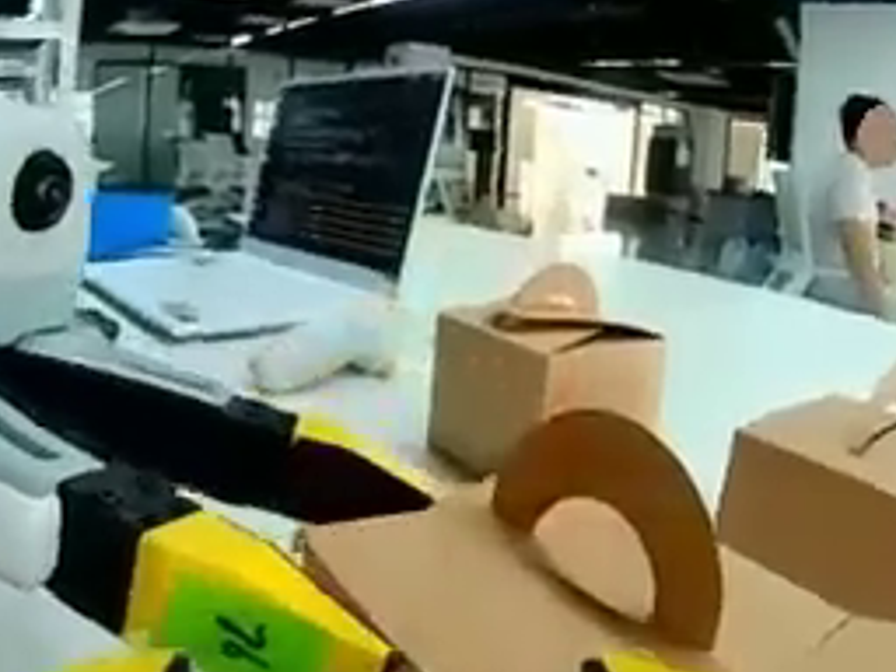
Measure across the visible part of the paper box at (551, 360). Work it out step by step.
Physical size ≈ 12.5 cm
Edges: (433, 397), (647, 331)
Size in pixels = sqrt((647 - 433)^2 + (397 - 331)^2) = 224 px
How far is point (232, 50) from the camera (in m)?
5.71
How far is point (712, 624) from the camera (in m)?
0.11
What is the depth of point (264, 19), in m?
5.45
